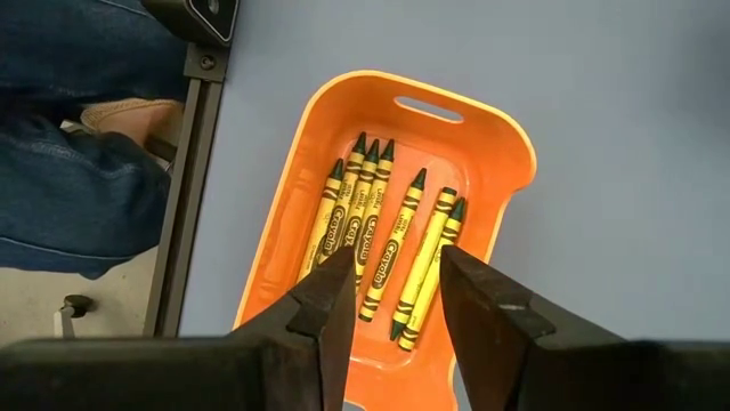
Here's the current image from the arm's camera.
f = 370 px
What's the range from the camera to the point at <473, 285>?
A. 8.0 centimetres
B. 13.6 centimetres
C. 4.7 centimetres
A.

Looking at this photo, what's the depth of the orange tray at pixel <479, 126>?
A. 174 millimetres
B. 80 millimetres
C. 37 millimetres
A.

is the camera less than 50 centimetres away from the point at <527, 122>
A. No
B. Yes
B.

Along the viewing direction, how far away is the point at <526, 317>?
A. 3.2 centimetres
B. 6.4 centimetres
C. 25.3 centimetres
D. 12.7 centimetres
B.

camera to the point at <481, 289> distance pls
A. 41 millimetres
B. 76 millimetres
B.

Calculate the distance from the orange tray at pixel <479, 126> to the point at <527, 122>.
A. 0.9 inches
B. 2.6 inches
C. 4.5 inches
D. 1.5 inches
B.

